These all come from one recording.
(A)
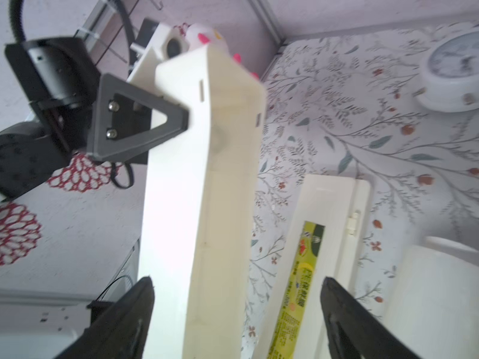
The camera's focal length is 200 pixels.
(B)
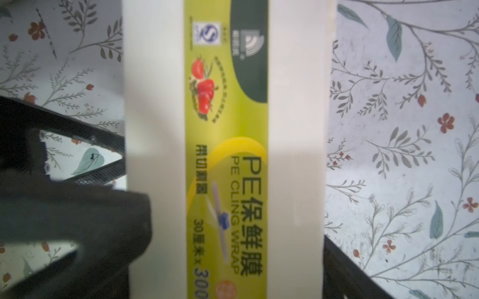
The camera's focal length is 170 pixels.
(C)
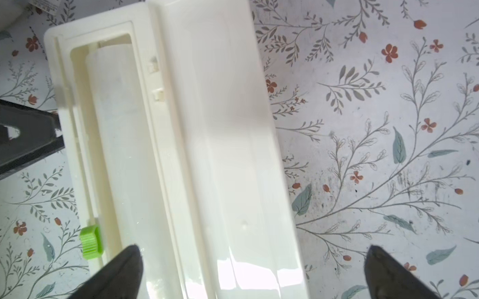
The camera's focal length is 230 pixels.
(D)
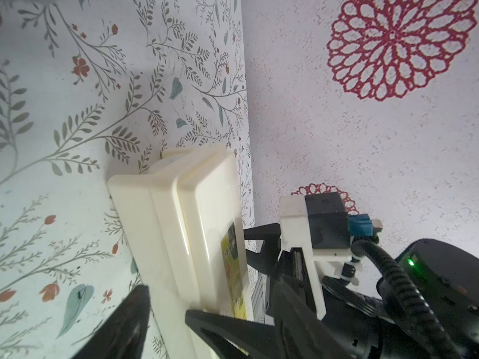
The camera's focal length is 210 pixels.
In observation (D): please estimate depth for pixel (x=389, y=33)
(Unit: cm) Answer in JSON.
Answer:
{"answer_cm": 42.1}
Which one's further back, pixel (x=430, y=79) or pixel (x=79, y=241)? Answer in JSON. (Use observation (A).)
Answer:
{"answer": "pixel (x=79, y=241)"}
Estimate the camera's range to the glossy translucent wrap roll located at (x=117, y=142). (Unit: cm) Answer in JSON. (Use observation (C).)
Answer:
{"answer_cm": 19.6}
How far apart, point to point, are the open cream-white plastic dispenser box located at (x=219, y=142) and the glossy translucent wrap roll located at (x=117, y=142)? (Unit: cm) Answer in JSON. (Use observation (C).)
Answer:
{"answer_cm": 8.8}
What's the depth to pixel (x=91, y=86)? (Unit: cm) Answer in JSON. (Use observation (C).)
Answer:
{"answer_cm": 19.7}
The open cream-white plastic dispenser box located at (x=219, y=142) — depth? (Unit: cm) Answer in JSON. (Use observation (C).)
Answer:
{"answer_cm": 17.5}
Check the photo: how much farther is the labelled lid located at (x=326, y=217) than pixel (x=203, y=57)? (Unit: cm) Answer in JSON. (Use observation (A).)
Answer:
{"answer_cm": 14.3}
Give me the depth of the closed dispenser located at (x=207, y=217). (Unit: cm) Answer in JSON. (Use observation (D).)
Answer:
{"answer_cm": 15.2}
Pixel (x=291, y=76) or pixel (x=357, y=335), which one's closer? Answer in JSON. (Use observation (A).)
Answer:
{"answer": "pixel (x=357, y=335)"}
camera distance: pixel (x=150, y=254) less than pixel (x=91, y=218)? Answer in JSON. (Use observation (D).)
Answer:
{"answer": false}
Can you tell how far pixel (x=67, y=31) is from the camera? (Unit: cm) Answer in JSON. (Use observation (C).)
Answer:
{"answer_cm": 18.2}
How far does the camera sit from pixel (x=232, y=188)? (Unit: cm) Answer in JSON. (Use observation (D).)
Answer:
{"answer_cm": 19.2}
